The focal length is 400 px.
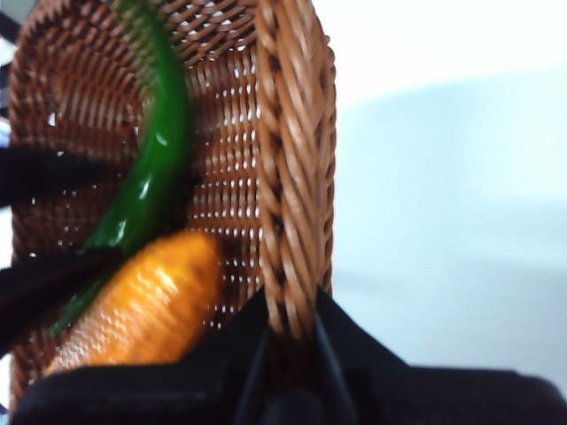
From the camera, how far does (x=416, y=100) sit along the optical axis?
0.358 m

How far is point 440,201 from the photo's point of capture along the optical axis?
1.025ft

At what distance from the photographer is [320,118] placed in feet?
0.400

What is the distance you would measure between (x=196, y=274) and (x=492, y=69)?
0.295 meters

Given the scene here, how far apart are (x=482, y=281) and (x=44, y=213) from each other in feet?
0.926

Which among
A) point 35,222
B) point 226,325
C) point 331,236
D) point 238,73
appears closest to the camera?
point 226,325

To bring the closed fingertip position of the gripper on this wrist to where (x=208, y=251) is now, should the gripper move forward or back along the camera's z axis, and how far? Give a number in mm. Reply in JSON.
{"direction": "forward", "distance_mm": 69}

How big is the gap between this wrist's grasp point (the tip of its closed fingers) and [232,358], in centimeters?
3.4

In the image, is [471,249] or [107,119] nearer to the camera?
[107,119]

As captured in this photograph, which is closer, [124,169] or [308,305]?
[308,305]

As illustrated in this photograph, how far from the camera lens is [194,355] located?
8.2 cm

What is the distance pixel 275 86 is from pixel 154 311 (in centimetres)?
11.0

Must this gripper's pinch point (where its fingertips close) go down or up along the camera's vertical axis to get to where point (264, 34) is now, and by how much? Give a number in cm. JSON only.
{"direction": "up", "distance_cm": 8.2}

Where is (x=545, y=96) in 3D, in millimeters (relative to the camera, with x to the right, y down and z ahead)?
(190, -86, 299)

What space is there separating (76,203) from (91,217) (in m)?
0.012

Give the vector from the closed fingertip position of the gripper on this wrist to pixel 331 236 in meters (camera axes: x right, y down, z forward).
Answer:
(0.014, -0.020, 0.022)

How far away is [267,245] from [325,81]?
0.057 meters

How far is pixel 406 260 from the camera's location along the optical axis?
1.017 ft

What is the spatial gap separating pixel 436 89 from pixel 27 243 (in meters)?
0.328

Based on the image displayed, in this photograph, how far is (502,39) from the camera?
1.101ft

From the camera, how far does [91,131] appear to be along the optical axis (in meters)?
0.254

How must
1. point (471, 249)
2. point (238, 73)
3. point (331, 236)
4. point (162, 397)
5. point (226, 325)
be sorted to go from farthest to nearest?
point (471, 249) → point (238, 73) → point (331, 236) → point (226, 325) → point (162, 397)

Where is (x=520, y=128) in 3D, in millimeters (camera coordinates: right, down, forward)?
(172, -62, 300)

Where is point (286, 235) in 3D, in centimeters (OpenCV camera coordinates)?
(-0.1, 0.7, 11.5)

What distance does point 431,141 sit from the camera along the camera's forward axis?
335mm

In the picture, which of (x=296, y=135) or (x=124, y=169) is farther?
(x=124, y=169)

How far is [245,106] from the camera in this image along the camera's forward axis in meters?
0.209
